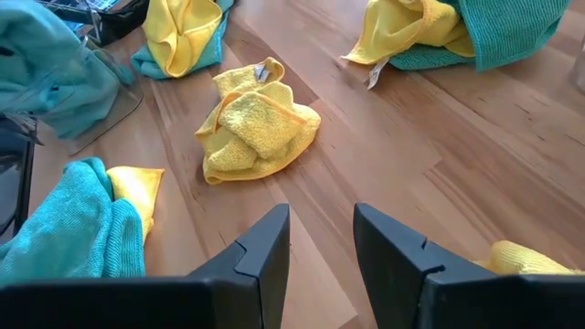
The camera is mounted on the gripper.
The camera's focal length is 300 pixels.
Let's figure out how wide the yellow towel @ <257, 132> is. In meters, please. 0.125 m
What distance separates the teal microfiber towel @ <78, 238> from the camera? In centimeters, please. 27.3 cm
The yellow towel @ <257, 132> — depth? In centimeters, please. 27.6 cm
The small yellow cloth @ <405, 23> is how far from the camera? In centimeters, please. 27.2 cm
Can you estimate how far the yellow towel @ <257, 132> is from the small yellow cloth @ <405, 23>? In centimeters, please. 17.0 cm
